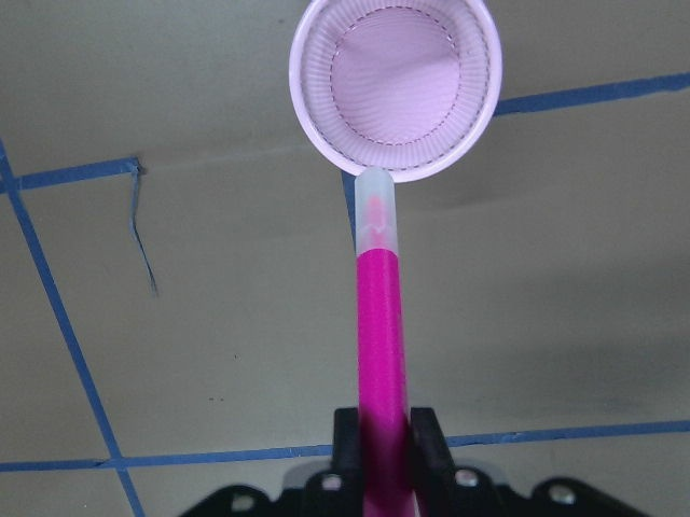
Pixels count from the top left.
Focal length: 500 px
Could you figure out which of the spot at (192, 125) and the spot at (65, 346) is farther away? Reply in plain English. Of the spot at (192, 125) and the spot at (65, 346), the one sitting further away is the spot at (65, 346).
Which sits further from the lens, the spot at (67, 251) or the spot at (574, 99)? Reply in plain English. Looking at the spot at (574, 99) and the spot at (67, 251), the one further back is the spot at (67, 251).
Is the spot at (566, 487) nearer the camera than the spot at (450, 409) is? yes
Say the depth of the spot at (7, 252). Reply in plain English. The spot at (7, 252) is at a depth of 372 mm.
